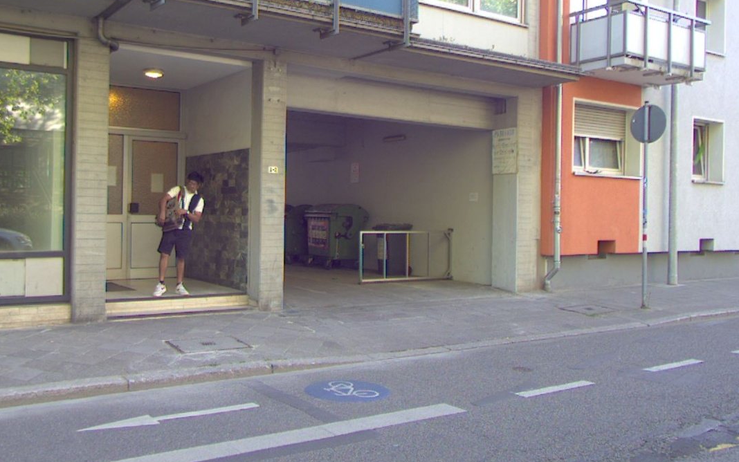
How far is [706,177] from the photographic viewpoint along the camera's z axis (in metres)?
16.4

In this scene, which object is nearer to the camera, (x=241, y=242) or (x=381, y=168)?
(x=241, y=242)

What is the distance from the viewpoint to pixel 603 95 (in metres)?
13.9

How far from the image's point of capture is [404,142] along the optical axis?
15.0 metres

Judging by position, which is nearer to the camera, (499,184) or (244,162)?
(244,162)

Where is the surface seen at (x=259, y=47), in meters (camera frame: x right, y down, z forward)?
(-1.52, -2.45, 9.25)

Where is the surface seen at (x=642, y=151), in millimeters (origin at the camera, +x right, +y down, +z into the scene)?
(5423, -1583, 14841)

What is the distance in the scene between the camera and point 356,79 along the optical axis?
11.0 m

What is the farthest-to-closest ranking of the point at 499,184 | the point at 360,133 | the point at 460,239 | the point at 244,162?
the point at 360,133 > the point at 460,239 > the point at 499,184 > the point at 244,162

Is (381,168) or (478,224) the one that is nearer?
(478,224)

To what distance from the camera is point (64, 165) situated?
7.72 m

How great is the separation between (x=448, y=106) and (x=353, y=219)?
4060mm

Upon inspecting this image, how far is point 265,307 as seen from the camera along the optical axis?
9.29m

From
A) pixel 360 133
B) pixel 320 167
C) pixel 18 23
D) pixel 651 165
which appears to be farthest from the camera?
pixel 320 167

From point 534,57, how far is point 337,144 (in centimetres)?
644

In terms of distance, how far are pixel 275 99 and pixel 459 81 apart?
369cm

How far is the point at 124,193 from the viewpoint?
10.5m

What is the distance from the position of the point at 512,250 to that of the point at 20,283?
8410 millimetres

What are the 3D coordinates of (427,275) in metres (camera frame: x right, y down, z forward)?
(1.08, 0.82, 13.62)

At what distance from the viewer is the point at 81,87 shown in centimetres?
766

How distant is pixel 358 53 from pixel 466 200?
4.56m

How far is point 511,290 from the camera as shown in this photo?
12393 mm

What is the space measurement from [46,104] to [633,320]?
8.67 meters
